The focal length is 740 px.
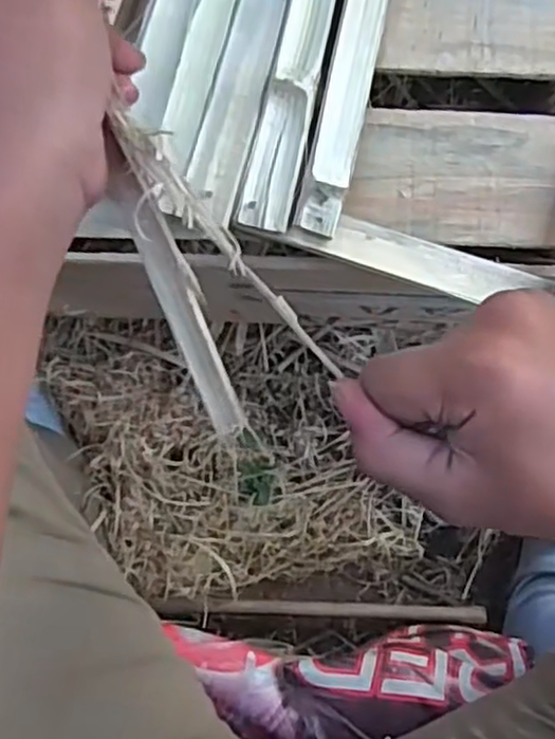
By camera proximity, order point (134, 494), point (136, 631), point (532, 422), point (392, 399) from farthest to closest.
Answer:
point (134, 494) > point (136, 631) > point (392, 399) > point (532, 422)

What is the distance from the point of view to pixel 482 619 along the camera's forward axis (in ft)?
2.40

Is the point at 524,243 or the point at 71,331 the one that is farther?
the point at 71,331

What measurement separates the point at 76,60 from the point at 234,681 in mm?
440

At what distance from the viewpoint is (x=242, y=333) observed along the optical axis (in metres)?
0.83

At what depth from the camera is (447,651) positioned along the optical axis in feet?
1.91

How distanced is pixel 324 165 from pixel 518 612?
0.50m

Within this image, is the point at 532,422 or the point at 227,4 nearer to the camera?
the point at 532,422

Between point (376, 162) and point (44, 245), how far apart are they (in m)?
0.27

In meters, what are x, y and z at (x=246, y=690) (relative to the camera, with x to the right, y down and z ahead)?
(-0.019, 0.230, 0.548)

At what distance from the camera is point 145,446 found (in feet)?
2.43

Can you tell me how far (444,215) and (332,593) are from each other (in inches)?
18.73

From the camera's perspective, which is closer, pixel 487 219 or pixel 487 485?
pixel 487 485

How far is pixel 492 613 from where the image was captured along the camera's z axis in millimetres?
777

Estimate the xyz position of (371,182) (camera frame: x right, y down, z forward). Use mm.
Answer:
(64, -124, 484)

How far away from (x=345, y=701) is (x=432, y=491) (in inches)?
14.52

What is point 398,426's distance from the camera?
0.25 meters

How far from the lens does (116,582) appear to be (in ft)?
1.52

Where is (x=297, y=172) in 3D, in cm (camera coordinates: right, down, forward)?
(1.4, -12.4, 46.7)

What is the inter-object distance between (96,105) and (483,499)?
19.2 centimetres

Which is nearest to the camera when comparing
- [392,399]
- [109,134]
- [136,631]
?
[392,399]

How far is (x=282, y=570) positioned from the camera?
80.3 cm

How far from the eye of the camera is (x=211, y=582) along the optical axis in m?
0.79
